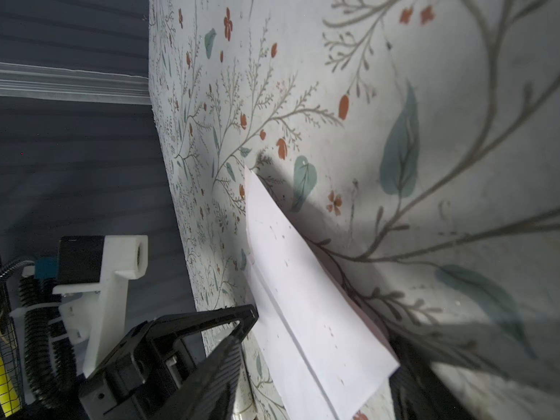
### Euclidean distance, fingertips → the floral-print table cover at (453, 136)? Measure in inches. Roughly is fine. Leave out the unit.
3

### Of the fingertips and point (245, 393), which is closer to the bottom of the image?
point (245, 393)

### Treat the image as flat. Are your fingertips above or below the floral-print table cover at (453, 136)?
below

